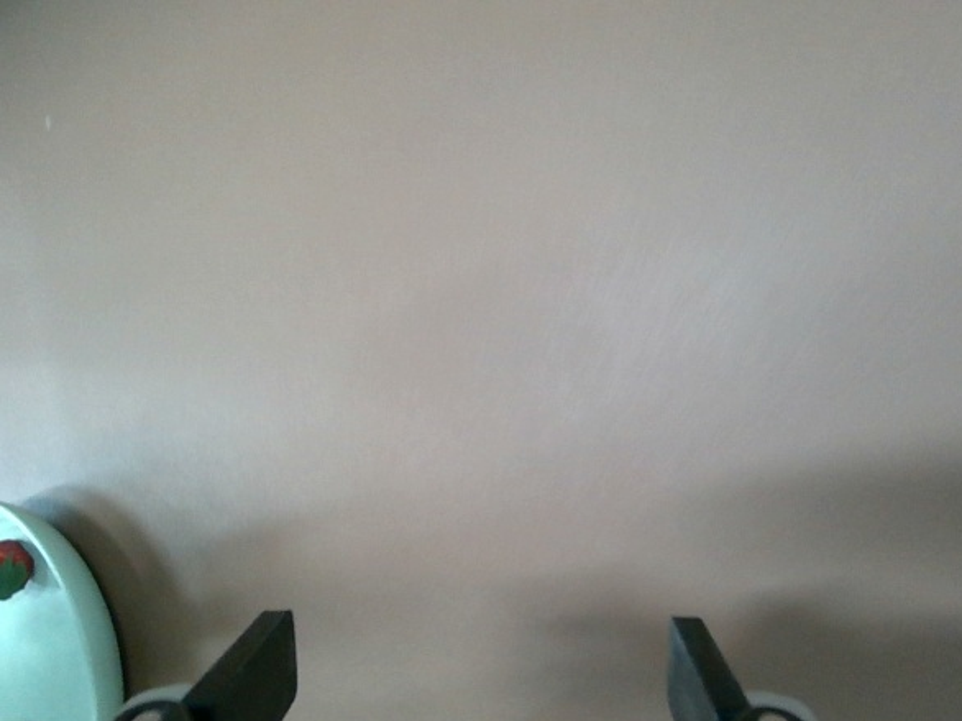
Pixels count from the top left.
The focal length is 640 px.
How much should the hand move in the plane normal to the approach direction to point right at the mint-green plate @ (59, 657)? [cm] Left: 25.6 centimeters, down: 11.1 centimeters.
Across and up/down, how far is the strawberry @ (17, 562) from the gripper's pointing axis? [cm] Left: 27.7 centimeters, down: 5.6 centimeters.
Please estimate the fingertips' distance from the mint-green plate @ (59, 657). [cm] Approximately 33.6 centimeters.
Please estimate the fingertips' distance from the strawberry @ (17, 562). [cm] Approximately 34.0 centimeters.
